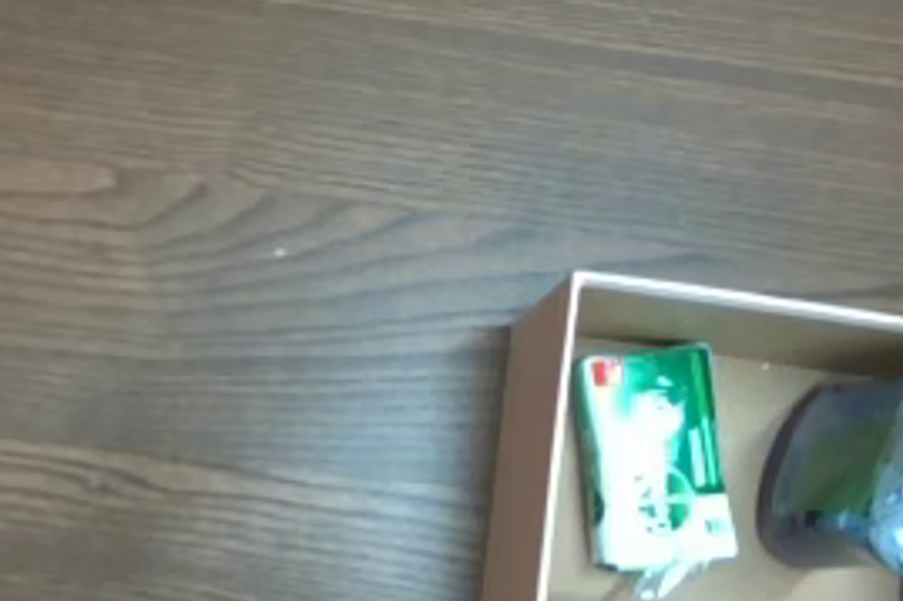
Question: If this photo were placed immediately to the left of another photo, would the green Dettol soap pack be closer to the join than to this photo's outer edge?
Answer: Yes

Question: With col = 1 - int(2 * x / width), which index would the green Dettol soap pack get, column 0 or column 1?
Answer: Column 0

